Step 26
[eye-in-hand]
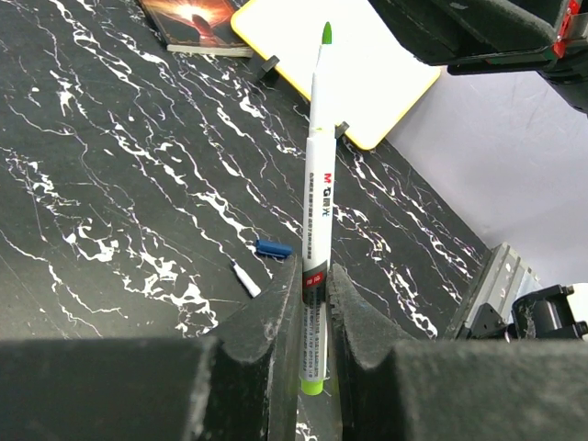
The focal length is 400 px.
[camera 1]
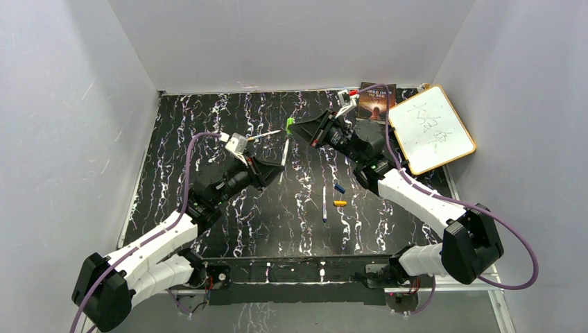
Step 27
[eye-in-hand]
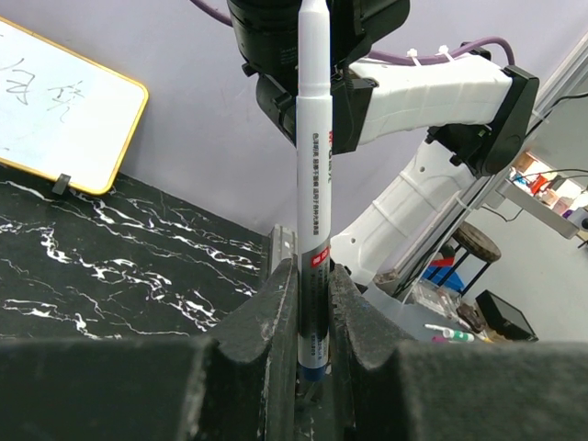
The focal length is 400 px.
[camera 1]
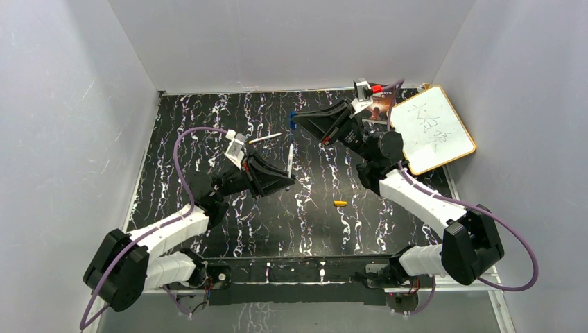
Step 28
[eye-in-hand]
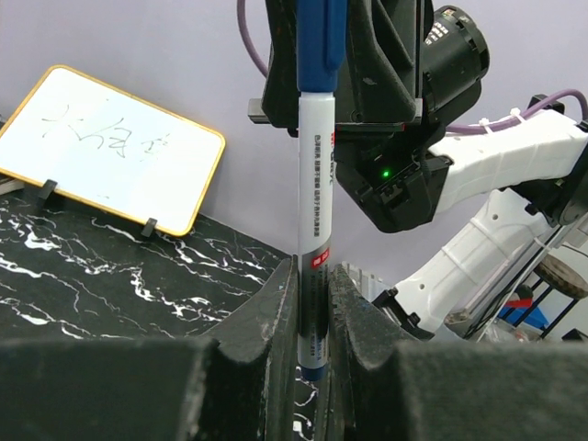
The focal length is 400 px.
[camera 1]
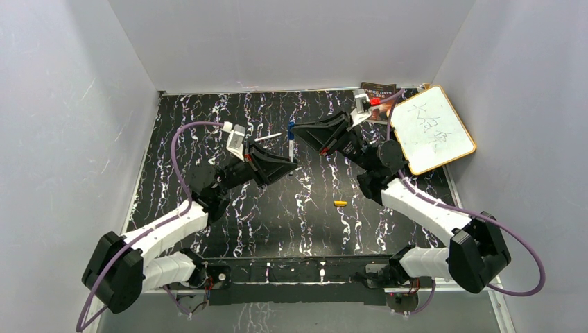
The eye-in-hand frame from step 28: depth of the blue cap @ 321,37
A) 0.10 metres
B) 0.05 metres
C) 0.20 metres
A
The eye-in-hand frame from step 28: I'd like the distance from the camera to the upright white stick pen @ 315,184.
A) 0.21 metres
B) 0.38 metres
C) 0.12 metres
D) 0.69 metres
C
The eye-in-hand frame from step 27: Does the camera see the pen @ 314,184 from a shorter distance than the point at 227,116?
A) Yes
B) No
A
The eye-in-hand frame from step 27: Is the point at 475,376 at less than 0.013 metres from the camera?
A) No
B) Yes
A
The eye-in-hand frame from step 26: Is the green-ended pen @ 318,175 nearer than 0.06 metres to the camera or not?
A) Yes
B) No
B
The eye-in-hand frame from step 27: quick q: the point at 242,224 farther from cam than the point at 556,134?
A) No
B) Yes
A
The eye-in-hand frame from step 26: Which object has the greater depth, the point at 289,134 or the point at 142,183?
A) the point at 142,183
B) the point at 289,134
B
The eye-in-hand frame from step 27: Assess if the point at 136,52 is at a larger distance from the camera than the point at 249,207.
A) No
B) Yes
A
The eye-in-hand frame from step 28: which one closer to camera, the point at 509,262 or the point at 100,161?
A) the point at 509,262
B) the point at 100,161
B
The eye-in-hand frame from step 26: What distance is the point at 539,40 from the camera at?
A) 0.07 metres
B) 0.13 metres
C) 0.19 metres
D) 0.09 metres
B
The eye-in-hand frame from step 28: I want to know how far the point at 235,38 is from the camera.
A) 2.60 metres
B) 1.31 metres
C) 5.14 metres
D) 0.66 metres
D
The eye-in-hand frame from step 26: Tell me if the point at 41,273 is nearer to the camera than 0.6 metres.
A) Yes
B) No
A
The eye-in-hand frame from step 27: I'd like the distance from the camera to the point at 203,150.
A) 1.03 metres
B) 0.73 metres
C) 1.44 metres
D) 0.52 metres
B
